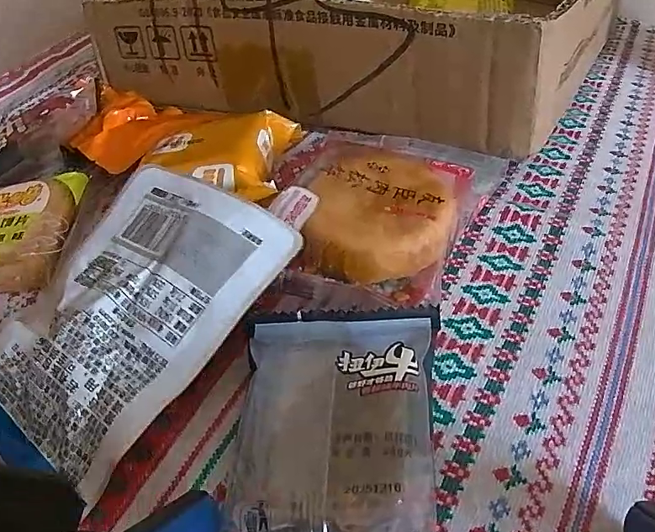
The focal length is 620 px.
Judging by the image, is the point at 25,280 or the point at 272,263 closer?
the point at 272,263

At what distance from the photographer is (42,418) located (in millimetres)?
169

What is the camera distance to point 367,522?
0.427 feet

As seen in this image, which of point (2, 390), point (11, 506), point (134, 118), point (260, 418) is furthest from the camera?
point (134, 118)

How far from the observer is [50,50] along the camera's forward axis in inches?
18.33

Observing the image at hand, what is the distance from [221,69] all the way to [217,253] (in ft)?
0.447

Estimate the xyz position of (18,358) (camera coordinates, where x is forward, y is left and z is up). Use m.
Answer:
(0.184, 0.102, -0.026)

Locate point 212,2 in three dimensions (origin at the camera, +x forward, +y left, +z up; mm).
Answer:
(265, 55, 121)

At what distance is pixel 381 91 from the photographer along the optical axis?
25.7cm

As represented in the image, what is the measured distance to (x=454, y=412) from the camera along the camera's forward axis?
0.547ft

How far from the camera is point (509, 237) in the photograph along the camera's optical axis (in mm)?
224

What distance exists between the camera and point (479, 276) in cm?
20.9

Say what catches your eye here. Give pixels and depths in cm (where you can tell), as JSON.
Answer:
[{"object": "round cake pack", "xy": [382, 219], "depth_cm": 20.5}, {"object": "grey clear packet", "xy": [332, 438]}, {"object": "open cardboard box", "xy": [361, 60], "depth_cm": 25.0}]

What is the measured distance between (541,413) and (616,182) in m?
0.135

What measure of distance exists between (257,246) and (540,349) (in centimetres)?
9.2

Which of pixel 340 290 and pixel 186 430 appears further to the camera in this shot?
pixel 340 290

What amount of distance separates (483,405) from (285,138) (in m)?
0.148

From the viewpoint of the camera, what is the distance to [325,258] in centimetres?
20.4
